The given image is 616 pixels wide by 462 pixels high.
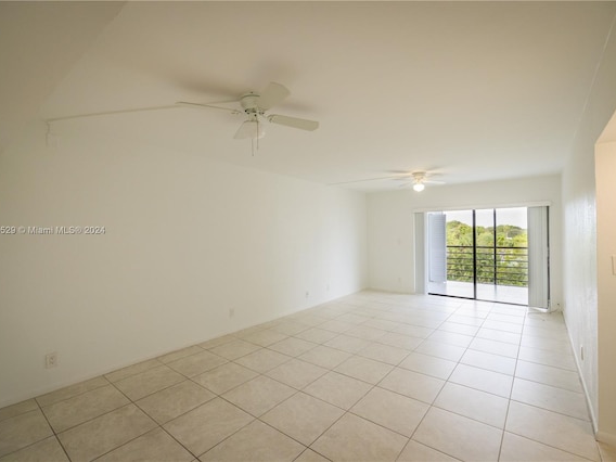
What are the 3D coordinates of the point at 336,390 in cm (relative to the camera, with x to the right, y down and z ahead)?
(26, 143, 258)

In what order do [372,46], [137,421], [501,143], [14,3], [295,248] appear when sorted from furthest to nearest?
[295,248]
[501,143]
[137,421]
[372,46]
[14,3]

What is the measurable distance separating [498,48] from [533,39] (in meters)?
0.15

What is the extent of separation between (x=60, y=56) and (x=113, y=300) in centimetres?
245

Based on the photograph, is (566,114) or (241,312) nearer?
(566,114)

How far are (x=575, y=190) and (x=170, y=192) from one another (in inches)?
171

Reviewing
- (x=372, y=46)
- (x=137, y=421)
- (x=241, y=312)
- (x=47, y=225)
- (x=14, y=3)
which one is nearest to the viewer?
(x=14, y=3)

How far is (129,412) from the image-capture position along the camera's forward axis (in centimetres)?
231

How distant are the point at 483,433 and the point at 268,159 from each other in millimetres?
3506

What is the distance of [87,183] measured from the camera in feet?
9.46

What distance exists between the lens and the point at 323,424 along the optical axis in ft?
6.96

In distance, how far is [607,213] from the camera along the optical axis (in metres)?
1.81

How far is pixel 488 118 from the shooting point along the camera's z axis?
8.16 ft

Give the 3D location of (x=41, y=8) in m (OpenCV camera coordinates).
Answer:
(-0.92, -0.77, 1.02)

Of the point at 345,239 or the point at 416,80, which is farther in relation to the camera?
the point at 345,239

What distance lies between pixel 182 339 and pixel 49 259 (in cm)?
162

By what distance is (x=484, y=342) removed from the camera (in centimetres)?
360

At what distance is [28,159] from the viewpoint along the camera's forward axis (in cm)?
256

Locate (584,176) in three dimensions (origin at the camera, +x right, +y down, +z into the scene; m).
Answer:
(2.27, -0.45, 2.34)

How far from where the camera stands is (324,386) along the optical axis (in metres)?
2.65

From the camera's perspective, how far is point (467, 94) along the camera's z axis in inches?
80.9

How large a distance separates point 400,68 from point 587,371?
2.81 meters

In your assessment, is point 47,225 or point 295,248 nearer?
point 47,225
